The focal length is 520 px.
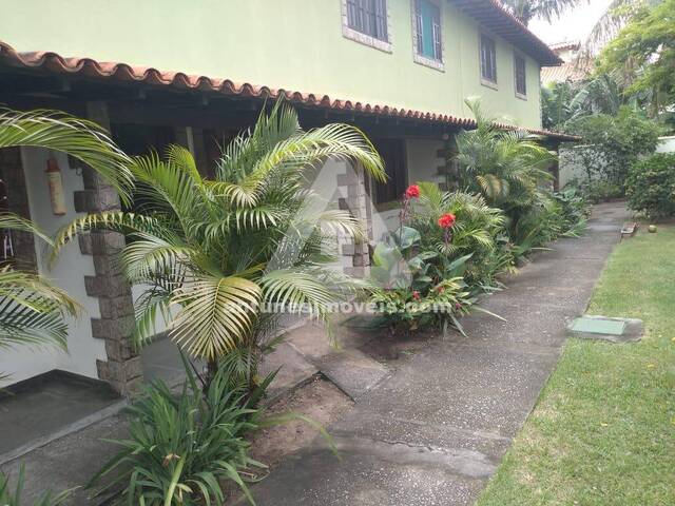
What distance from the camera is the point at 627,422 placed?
372 centimetres

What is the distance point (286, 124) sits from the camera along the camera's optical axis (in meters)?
3.66

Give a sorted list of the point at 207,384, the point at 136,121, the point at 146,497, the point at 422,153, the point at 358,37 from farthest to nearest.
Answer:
the point at 422,153 → the point at 358,37 → the point at 136,121 → the point at 207,384 → the point at 146,497

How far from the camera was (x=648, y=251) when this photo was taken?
992 cm

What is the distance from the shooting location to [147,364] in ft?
17.2

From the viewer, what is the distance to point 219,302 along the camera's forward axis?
2.93 m

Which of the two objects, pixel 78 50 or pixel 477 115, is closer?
pixel 78 50

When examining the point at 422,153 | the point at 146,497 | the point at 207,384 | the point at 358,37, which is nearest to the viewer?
the point at 146,497

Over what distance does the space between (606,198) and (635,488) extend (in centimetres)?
1851

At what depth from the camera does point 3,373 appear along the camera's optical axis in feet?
15.2

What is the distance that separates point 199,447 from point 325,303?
3.76 feet

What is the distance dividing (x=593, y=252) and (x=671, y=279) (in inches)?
116

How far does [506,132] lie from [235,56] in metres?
5.44

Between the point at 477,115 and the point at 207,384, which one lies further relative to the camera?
the point at 477,115

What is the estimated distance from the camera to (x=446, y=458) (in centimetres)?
352

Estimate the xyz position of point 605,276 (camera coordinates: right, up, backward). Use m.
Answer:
(4.24, -0.37, -8.27)

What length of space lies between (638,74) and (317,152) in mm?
22890

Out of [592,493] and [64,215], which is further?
[64,215]

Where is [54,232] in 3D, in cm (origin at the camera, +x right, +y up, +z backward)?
(-244, 18, -452)

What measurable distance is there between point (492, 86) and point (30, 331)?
13155 millimetres

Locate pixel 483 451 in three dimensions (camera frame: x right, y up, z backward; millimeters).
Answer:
(988, -1345, -3543)

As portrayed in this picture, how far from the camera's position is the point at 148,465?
3.09 m

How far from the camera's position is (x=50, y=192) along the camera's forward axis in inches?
171
